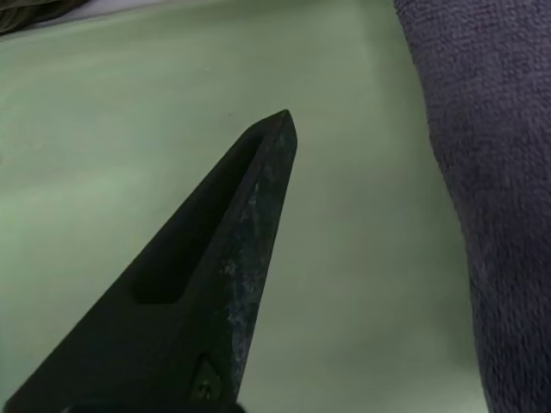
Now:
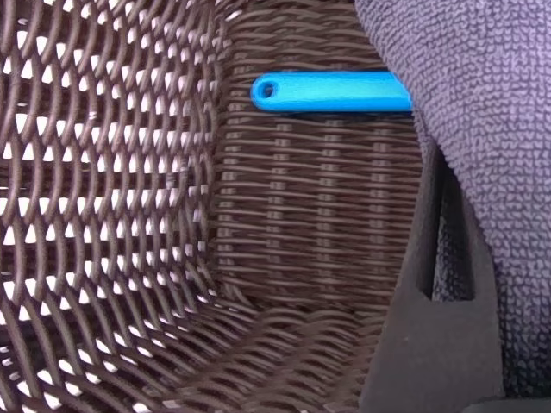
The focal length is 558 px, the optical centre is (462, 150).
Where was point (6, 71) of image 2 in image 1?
out of view
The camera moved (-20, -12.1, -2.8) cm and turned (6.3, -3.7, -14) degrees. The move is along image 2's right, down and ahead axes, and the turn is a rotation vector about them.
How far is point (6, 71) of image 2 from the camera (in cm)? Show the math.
Same point in image 1: out of view, so can't triangulate
Depth ≈ 15.3 cm
